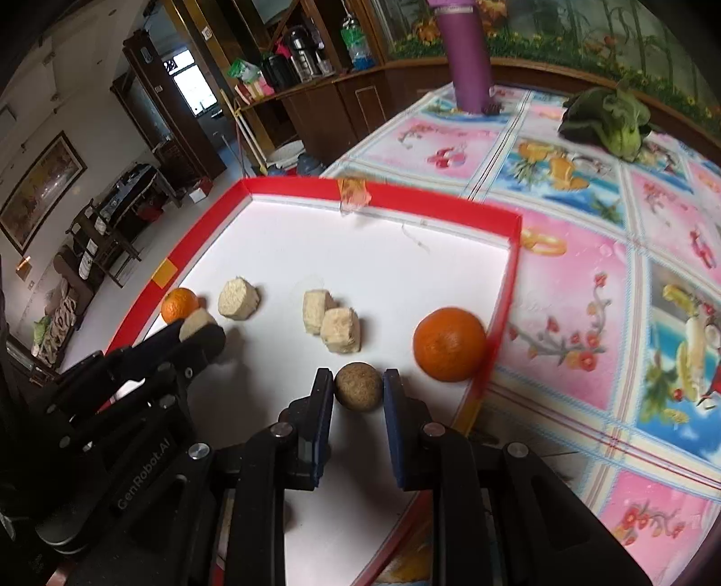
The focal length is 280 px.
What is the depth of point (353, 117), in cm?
112.4
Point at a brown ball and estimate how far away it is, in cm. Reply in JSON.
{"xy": [358, 386], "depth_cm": 11.0}
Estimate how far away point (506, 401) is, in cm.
11.0
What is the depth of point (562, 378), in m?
0.105
